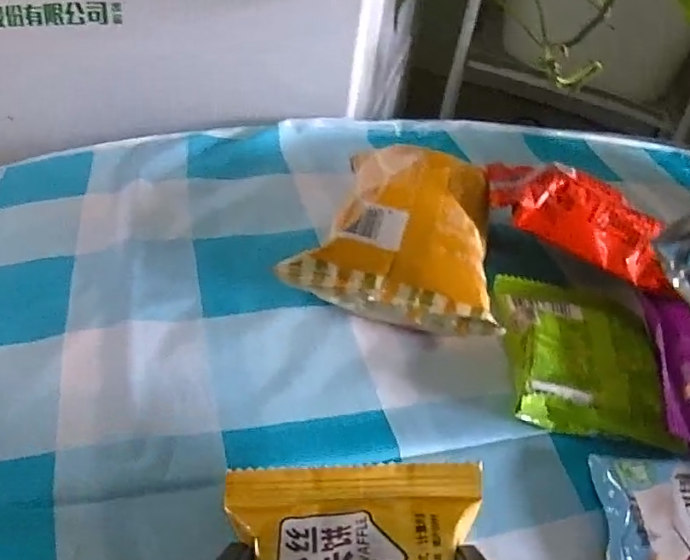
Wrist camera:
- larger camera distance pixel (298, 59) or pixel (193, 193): pixel (298, 59)
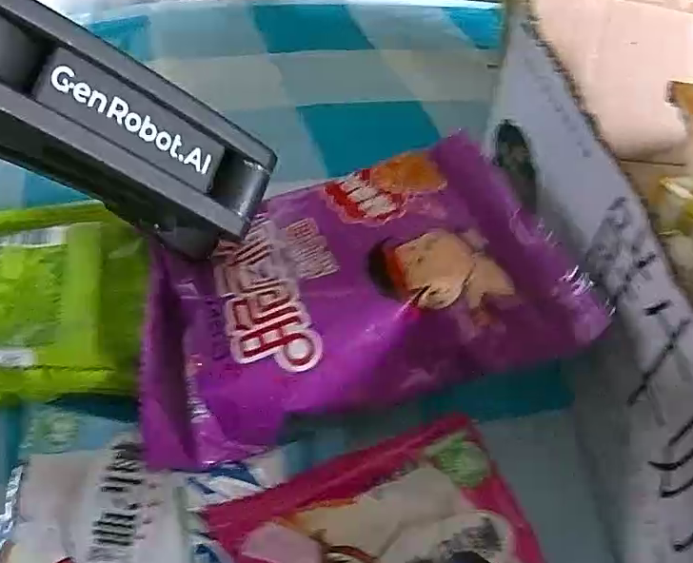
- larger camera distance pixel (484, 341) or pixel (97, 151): pixel (484, 341)
